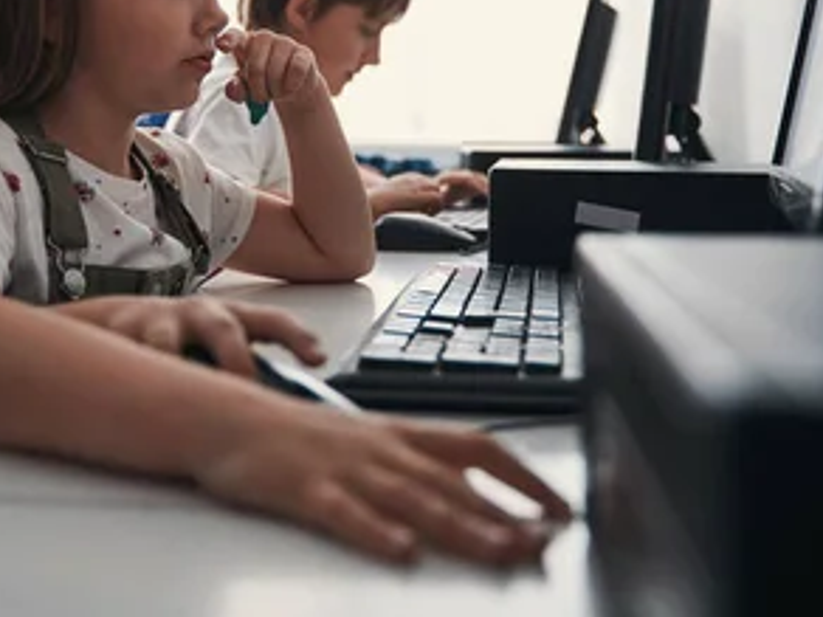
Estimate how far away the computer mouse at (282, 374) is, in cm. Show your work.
Edge pixels: (184, 350), (362, 410)
Real size ≈ 8.4 cm
Size in pixels = √((362 - 184)² + (410 - 350)²) = 188 px
Focal length ≈ 1590 px
Distance = focal length × real size / size in pixels = 1590 × 8.4 / 188 = 71.0 cm
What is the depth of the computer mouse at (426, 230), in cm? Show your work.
Edge pixels: (375, 233), (476, 236)
Real size ≈ 10.8 cm
Size in pixels = √((476 - 375)² + (236 - 233)²) = 101 px
Distance = focal length × real size / size in pixels = 1590 × 10.8 / 101 = 170.0 cm
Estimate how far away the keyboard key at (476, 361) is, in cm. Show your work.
Edge pixels: (441, 358), (520, 360)
Real size ≈ 3.9 cm
Size in pixels = √((520 - 441)² + (360 - 358)²) = 79 px
Distance = focal length × real size / size in pixels = 1590 × 3.9 / 79 = 78.5 cm
